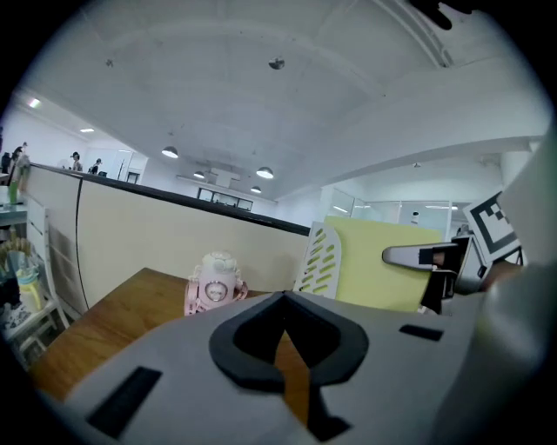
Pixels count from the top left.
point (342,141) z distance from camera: 2.31 metres
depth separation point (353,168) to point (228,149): 2.43 metres
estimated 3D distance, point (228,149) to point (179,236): 5.19 metres
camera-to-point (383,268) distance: 0.17 metres
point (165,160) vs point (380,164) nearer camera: Point (380,164)
